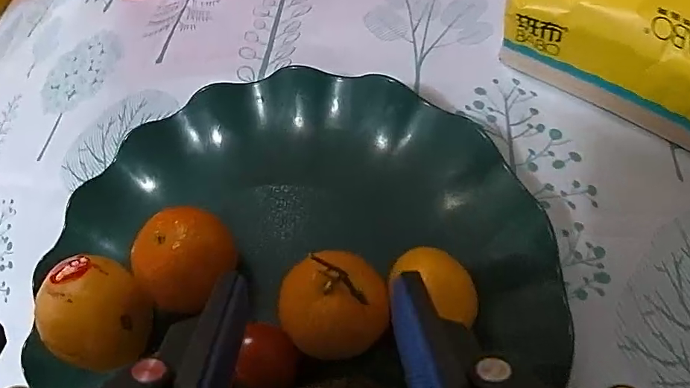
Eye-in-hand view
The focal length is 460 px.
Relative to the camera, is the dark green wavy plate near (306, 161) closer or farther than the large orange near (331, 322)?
Farther.
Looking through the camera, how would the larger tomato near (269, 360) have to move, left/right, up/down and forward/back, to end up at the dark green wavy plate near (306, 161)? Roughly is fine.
1 centimeter right, 7 centimeters up, 6 centimeters forward.
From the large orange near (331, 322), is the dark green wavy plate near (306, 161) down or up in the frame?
Up.
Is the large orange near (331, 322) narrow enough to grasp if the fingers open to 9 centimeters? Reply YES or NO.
YES.
